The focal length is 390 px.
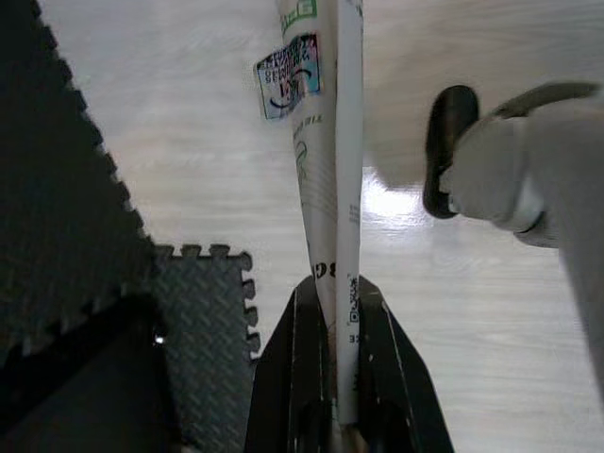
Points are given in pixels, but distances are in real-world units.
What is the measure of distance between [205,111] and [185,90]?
45 millimetres

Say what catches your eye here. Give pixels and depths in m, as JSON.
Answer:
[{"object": "folded printed packet", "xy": [326, 170], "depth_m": 0.080}]

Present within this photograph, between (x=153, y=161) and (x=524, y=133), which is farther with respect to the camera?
(x=153, y=161)

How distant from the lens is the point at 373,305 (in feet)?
0.260

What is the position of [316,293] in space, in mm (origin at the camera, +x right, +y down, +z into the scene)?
(3, 15, 82)

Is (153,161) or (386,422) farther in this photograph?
(153,161)

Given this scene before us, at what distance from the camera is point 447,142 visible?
0.517 meters

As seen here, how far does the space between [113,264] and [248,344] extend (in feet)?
0.831

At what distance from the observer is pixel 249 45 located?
1.852ft

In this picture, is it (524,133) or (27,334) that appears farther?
(27,334)

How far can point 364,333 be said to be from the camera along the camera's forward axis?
7.4cm

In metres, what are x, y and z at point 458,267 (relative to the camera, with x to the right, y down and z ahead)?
(0.241, 0.069, 0.593)

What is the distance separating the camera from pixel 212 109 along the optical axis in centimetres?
59.6

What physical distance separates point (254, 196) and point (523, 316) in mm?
463

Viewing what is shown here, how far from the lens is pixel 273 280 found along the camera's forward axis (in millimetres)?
636

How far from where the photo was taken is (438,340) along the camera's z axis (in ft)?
2.036

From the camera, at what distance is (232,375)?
65.9cm

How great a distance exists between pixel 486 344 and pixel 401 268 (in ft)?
0.615
